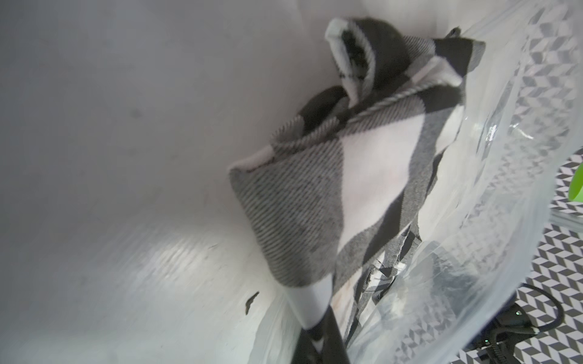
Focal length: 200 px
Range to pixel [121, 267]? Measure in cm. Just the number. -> 7.8
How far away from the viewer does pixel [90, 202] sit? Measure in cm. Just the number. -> 6.4
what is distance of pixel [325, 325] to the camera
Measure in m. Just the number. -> 0.074
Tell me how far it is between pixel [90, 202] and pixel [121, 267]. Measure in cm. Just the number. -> 2.9
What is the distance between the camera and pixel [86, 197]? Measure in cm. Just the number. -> 6.3
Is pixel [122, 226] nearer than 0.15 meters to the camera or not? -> yes
